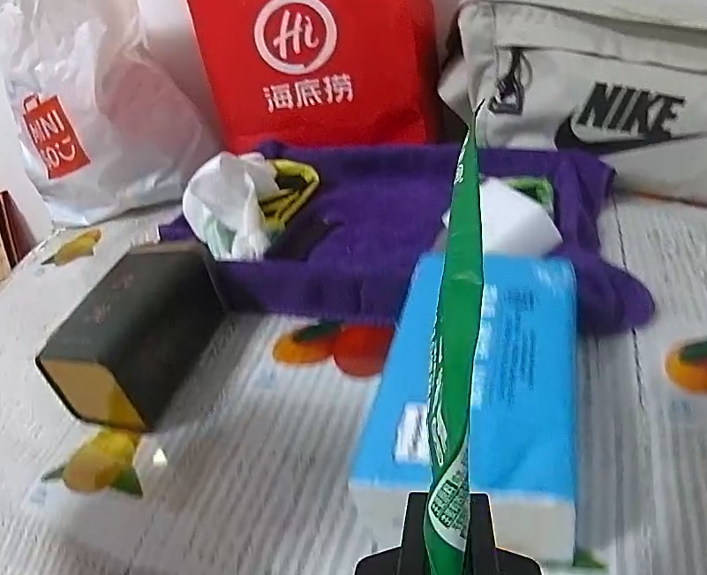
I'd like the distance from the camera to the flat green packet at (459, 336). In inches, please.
Roughly 4 in.
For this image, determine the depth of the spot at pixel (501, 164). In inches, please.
Roughly 18 in.
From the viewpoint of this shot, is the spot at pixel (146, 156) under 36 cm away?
No.
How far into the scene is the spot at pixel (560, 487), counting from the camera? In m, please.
Roughly 0.17 m.
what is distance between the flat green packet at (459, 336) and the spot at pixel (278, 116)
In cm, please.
Roughly 52 cm.
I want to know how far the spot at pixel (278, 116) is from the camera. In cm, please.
Roughly 56 cm.
